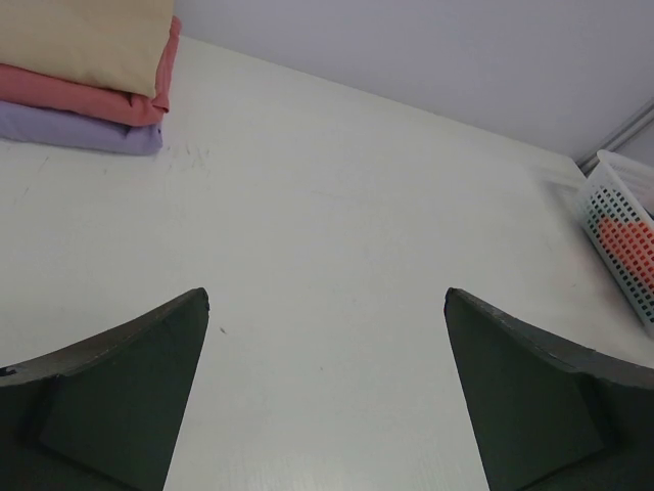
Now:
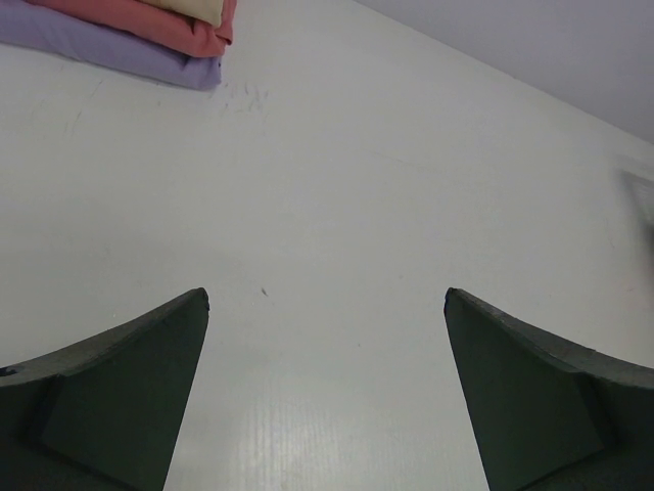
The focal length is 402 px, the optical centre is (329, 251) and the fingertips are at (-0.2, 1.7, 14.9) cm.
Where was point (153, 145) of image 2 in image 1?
[102, 209]
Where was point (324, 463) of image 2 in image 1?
[300, 489]
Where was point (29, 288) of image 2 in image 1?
out of view
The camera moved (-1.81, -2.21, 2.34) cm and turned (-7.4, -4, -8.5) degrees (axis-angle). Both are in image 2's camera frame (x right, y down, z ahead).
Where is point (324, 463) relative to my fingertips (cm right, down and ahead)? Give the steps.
Same point in image 1: (300, 489)
Lens distortion: small
Corrected for the turn = (300, 489) rotated by (7.4, 4, 8.5) degrees = (300, 418)
Disparity in y = 418 - 463 = -45 px
Pixels from centre = 418 - 251 = 167 px
Depth = (focal length * move down - pixels from centre * move ahead) / disparity = (402 * (-2.21) - 167 * 2.34) / (-45) = (-888.42 - 390.78) / (-45) = -1279.2 / (-45) = 28.4 cm
Right of the camera = (x - centre x) * depth / focal length = (324 - 329) * 28.4 / 402 = -0.4 cm
Down from the camera = (y - centre y) * depth / focal length = (463 - 251) * 28.4 / 402 = 15.0 cm
From the fingertips = (right, down, depth) - fingertips = (-0.4, 15.0, 28.4) - (-0.2, 1.7, 14.9) = (-0.2, 13.3, 13.5) cm
Between the fingers? no
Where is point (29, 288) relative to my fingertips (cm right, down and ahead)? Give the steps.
Same point in image 1: out of view, so can't triangulate
Depth by eye ≈ 24.3 cm
Right of the camera ≈ -18.4 cm
Down from the camera ≈ 2.3 cm
From the fingertips = (right, down, depth) - fingertips = (-18.4, 2.3, 24.3) - (-0.2, 1.7, 14.9) = (-18.2, 0.6, 9.4) cm
Between the fingers? no
